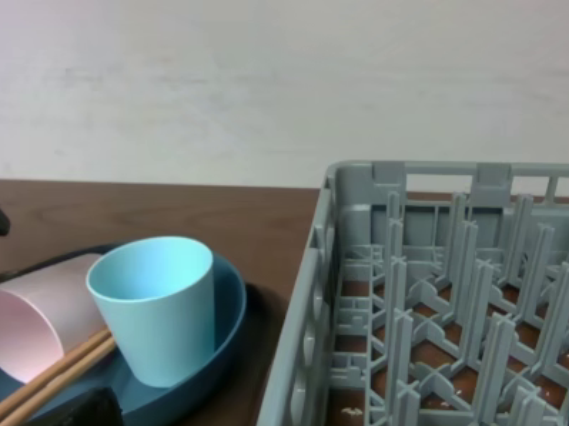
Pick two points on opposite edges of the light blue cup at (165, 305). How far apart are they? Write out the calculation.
Real span ≈ 6.4 cm
Opposite edges: (112, 332), (213, 282)
Apparent span = √((213 - 112)² + (332 - 282)²) = 113 px
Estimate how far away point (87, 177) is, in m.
0.651
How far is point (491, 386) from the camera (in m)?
0.259
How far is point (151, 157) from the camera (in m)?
0.625
